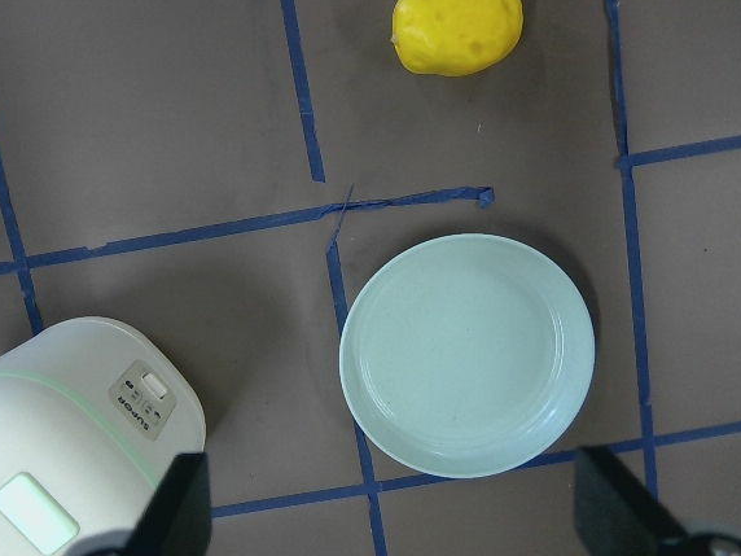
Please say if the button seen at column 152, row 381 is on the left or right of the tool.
Left

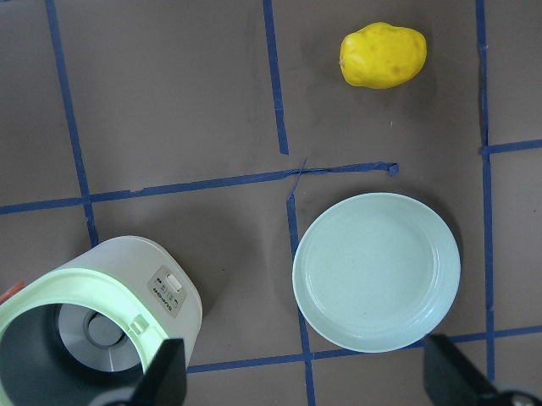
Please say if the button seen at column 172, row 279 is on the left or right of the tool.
Left

